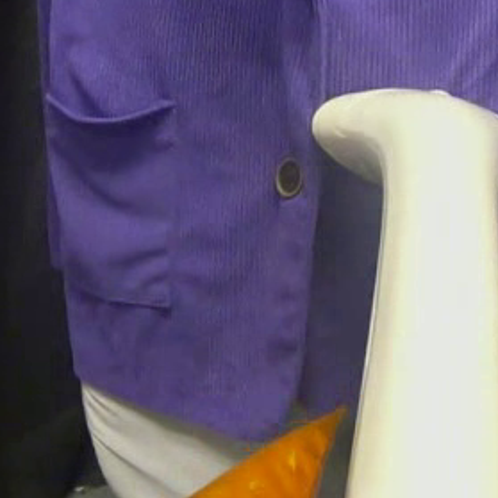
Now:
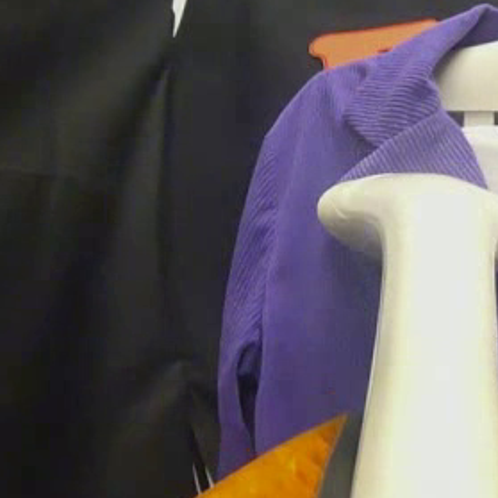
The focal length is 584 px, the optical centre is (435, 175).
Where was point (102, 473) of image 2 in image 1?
[15, 198]
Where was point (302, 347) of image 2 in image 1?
out of view
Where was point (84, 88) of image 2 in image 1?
out of view
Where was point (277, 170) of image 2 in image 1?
out of view
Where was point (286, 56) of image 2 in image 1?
out of view
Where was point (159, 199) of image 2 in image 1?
out of view
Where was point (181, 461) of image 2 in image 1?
hidden
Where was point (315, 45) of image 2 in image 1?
out of view
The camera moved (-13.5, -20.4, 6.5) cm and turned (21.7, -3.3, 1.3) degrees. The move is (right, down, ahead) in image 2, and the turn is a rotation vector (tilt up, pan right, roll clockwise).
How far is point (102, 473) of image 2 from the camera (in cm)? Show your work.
Match in image 1: (15, 198)
Lens distortion: too large to triangulate
Depth by eye ≈ 76.5 cm
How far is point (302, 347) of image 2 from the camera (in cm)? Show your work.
Match in image 1: out of view, so can't triangulate
Depth by eye ≈ 32.1 cm
